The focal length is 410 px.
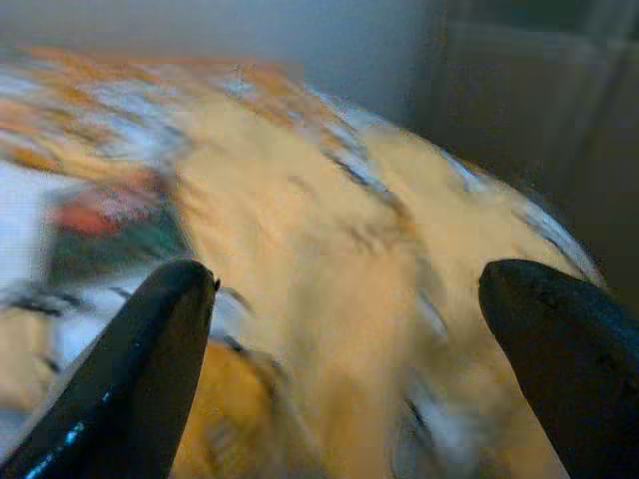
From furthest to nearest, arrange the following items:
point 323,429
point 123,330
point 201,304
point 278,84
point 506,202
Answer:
point 278,84 > point 506,202 > point 323,429 > point 201,304 > point 123,330

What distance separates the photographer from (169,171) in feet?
1.56

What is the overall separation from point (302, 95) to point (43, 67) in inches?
26.34

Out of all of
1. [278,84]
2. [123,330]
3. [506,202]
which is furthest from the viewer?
[278,84]

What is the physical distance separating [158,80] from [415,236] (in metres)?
0.77

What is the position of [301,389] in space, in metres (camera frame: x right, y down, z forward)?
(-0.014, 0.123, 0.326)

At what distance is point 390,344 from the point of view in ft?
1.12

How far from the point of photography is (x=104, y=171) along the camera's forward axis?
506 millimetres

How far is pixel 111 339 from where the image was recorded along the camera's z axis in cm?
6.6

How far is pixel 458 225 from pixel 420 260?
0.10 m

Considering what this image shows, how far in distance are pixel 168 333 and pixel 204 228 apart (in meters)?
0.33

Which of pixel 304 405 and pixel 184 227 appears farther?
pixel 184 227

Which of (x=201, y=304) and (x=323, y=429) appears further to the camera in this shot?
(x=323, y=429)

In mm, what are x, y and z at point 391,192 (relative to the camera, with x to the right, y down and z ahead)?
(84, -51, 465)

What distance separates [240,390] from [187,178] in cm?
25.5

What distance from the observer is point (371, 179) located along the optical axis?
0.49 meters

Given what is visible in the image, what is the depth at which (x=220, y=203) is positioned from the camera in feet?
1.37

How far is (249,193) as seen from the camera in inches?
16.98

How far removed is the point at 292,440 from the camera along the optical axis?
1.069 feet

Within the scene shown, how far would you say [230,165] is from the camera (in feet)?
1.56

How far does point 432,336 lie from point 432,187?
0.20m

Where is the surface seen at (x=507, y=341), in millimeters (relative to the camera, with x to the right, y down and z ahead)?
(43, 24, 93)

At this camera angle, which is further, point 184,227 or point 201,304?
point 184,227
